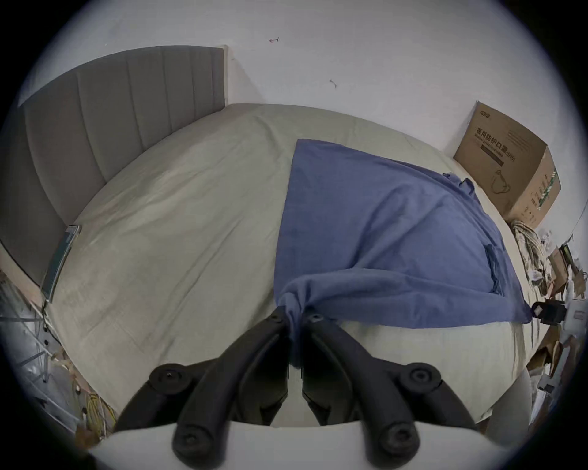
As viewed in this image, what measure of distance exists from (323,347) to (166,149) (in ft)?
1.770

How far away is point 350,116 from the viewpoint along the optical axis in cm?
75.2

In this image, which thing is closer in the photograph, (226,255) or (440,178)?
(226,255)

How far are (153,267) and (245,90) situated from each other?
3.369ft

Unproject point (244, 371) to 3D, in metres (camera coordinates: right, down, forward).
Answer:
(-0.018, 0.049, 0.049)

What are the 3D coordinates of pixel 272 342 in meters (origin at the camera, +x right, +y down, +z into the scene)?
(-0.010, 0.049, 0.070)

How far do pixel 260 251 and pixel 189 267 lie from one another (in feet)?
0.265

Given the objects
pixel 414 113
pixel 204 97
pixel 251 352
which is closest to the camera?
pixel 251 352

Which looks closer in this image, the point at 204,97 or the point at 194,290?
the point at 194,290

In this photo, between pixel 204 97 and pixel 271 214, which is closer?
pixel 271 214

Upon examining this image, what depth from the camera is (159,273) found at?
0.154 meters

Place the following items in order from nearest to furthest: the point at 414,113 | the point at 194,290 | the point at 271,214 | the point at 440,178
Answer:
the point at 194,290, the point at 271,214, the point at 440,178, the point at 414,113

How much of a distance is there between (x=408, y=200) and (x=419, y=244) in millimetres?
103

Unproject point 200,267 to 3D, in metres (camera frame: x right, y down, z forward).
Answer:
(-0.100, 0.034, 0.166)

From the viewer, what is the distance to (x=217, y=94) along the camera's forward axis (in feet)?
2.038

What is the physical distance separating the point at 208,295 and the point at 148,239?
125 millimetres

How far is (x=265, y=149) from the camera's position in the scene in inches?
13.54

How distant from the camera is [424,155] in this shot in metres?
0.546

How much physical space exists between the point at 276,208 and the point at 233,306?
0.444 ft

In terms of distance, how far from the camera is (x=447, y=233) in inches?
9.19

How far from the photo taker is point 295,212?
0.226 m

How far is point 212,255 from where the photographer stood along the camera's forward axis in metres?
0.177

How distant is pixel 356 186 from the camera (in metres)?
0.280
